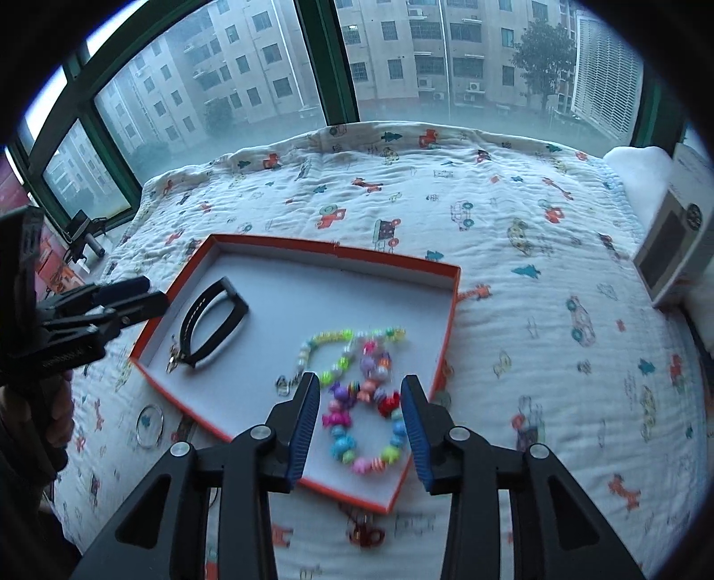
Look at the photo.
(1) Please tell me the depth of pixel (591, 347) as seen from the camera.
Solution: Pixel (591, 347) sits 0.177 m from the camera.
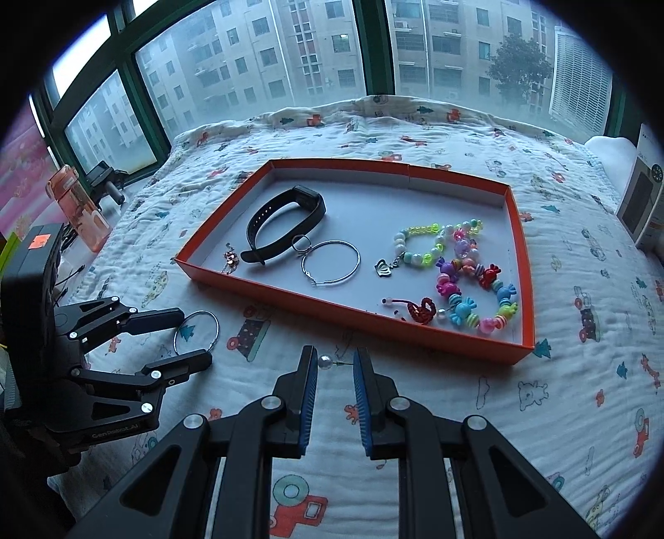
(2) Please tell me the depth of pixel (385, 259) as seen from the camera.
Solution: Pixel (385, 259) sits 0.210 m from the camera.
